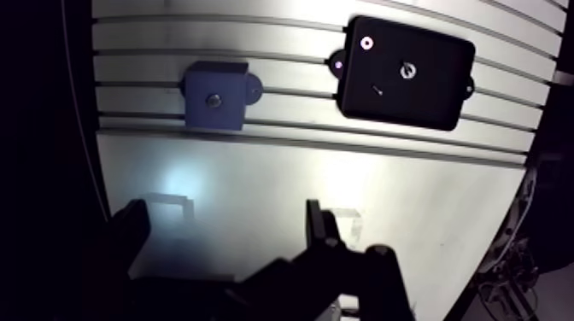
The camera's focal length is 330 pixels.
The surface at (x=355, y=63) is 0.0 cm above the table.
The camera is 45.8 cm above the table.
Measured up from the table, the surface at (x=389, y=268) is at 37.9 cm.
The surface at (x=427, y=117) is 0.0 cm above the table.
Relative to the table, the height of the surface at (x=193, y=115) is 6.7 cm.
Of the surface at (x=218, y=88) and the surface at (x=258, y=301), the surface at (x=258, y=301) is higher.
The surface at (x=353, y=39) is 2.0 cm above the table.
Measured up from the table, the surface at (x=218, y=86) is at 6.7 cm.
